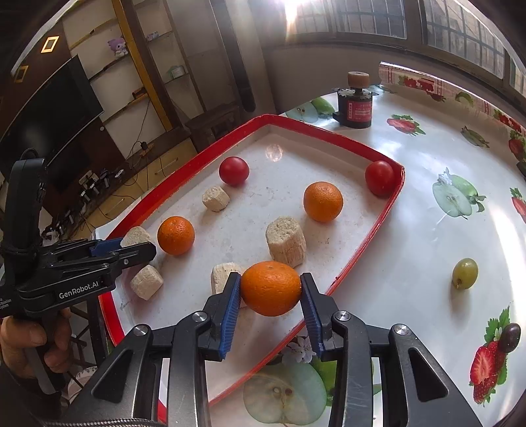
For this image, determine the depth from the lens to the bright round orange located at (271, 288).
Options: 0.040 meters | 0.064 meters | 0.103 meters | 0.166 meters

0.103 meters

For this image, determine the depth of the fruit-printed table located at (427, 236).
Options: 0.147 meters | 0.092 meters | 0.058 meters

0.147 meters

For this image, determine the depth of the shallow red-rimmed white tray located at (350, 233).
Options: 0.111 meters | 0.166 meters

0.166 meters

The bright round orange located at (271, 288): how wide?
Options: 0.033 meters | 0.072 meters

0.033 meters

